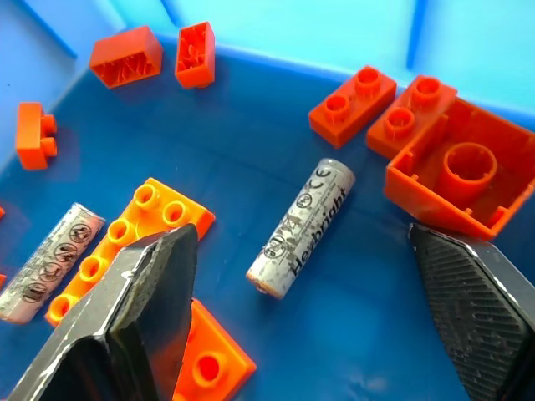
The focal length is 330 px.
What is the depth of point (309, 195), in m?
0.11
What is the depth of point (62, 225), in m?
0.13
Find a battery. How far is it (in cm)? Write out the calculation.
Location: (301, 226)
Opposite edges: (261, 290), (342, 164)
Apparent size = sqrt((342 - 261)^2 + (290 - 164)^2) = 150 px
Real size ≈ 4.8 cm
Distance from the camera = focal length * real size / apparent size = 330 * 4.8 / 150 = 10.6 cm
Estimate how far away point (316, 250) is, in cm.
11.0
